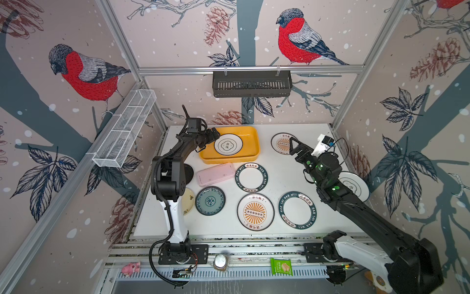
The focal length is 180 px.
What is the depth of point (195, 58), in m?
0.915
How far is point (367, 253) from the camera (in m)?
0.526
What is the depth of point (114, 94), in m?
0.814
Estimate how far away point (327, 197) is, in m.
0.579
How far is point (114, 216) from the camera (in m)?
0.788
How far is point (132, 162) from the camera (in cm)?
92.7
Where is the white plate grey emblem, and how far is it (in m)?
(228, 144), 1.107 m
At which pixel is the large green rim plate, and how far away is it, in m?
(297, 209), 0.861 m
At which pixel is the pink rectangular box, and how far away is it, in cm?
(222, 172), 97.9 cm
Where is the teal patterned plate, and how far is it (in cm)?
(210, 200), 89.3 cm
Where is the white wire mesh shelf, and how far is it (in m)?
(112, 153), 0.703 m
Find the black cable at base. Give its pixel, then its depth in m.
(172, 230), 0.606 m
